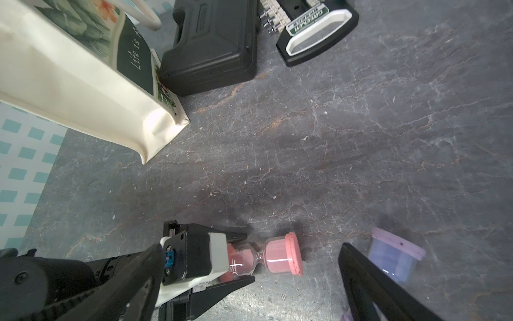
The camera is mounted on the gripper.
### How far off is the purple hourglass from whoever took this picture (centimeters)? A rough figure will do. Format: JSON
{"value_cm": 17}

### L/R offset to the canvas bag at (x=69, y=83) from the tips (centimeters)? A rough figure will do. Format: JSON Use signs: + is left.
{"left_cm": 25}

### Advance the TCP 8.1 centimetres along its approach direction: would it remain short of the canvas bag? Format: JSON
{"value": true}

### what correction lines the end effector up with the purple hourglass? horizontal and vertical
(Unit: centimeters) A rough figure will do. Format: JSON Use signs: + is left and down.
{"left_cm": -13, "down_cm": 7}

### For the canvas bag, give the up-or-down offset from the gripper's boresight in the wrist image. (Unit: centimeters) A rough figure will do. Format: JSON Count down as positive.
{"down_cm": -6}

